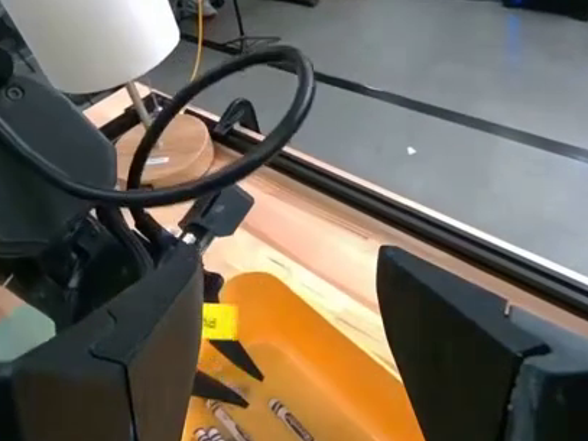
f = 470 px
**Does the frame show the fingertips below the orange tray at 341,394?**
No

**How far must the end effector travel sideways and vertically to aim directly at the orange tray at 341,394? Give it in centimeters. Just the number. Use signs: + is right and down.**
(5.8, 22.7)

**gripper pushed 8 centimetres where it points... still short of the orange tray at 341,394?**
Yes

